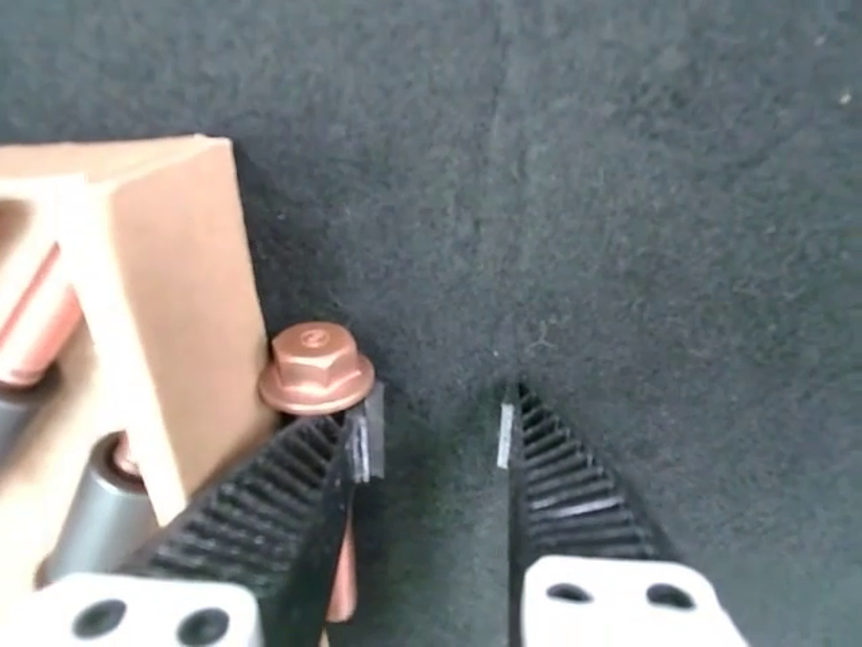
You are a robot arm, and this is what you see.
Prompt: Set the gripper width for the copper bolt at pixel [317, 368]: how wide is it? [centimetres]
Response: A gripper closing on the copper bolt at pixel [317, 368] needs an opening of about 2.1 cm.

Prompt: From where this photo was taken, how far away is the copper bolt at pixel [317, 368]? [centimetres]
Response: In camera coordinates, the copper bolt at pixel [317, 368] has a depth of 11.9 cm.

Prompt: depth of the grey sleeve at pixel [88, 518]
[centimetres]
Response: The grey sleeve at pixel [88, 518] has a depth from the camera of 12.5 cm.

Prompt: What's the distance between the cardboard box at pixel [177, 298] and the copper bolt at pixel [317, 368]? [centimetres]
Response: The estimated distance from the copper bolt at pixel [317, 368] to the cardboard box at pixel [177, 298] is 2.9 cm.

